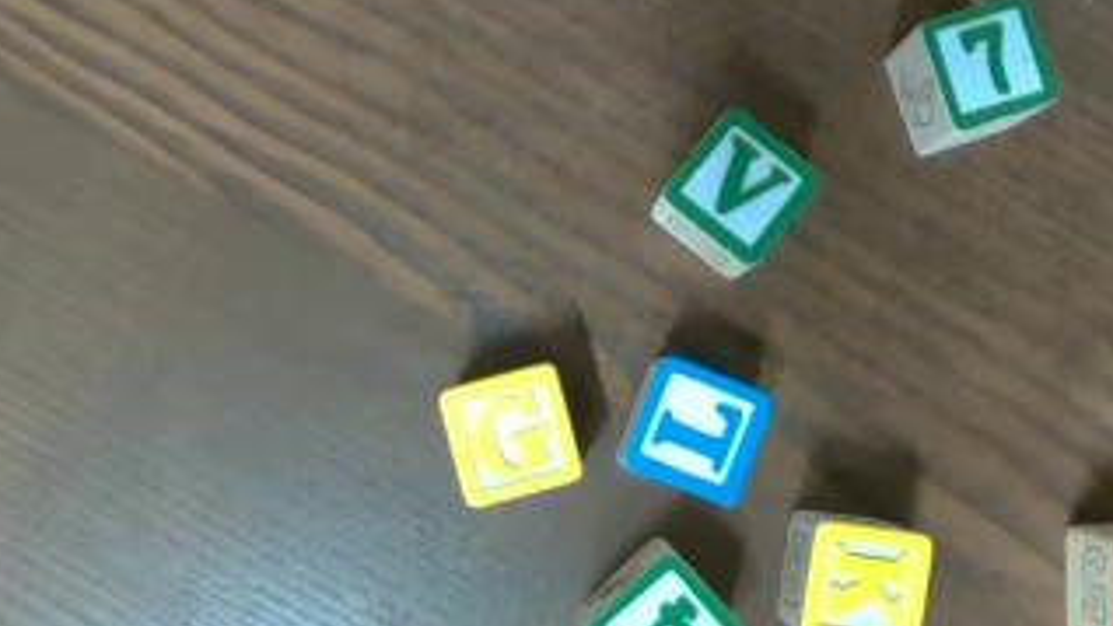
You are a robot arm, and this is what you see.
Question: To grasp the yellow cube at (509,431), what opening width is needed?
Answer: About 0.029 metres

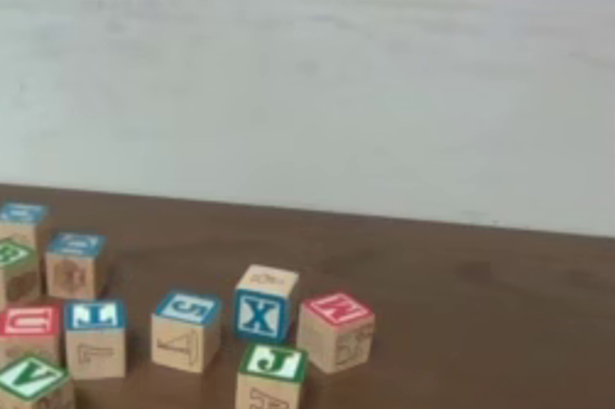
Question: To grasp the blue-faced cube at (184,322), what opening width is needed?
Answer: About 0.035 metres

